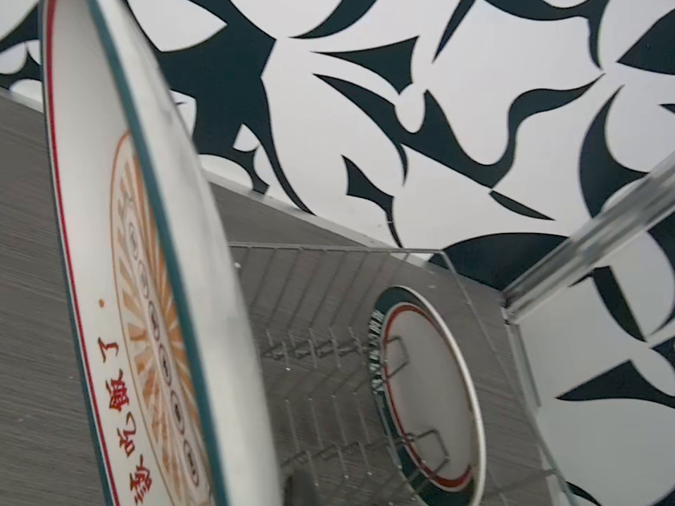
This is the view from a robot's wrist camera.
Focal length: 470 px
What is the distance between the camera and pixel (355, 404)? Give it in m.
About 0.496 metres
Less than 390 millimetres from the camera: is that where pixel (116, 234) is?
Yes
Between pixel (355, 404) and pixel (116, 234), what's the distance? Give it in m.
About 0.381 metres
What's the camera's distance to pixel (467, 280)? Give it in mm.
About 735 millimetres
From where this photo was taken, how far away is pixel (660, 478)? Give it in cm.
About 54.7 centimetres
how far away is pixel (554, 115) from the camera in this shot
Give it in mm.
About 574 millimetres
